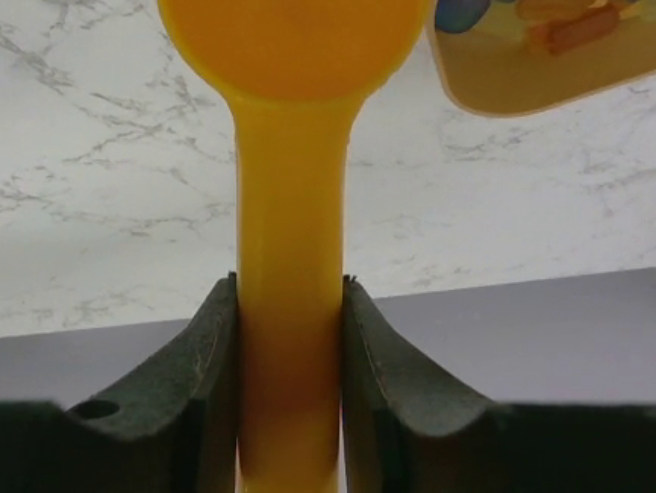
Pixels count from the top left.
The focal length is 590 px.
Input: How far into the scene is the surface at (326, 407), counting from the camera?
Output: About 12.0 cm
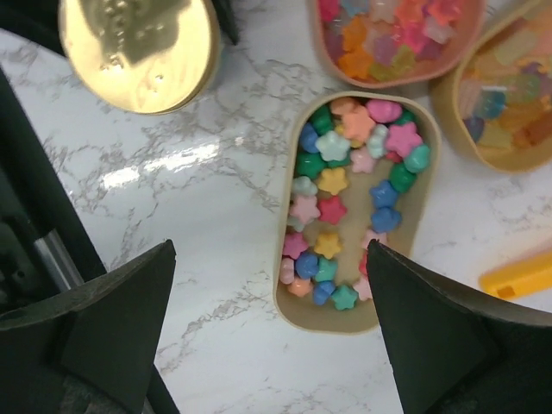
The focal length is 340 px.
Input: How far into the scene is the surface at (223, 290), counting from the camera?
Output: About 31.3 cm
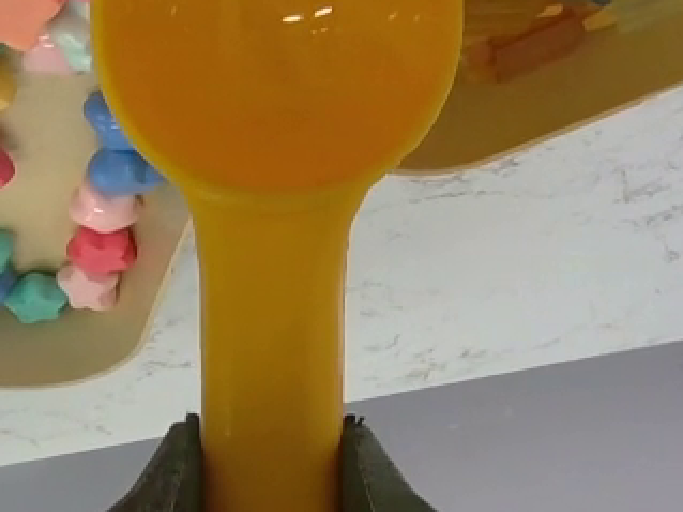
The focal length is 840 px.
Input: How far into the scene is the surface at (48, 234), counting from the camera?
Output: About 28.3 cm
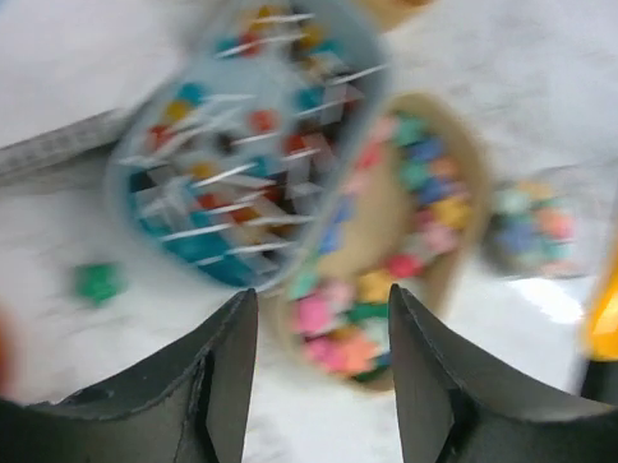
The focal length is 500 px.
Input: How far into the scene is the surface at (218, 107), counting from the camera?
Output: About 29.3 cm
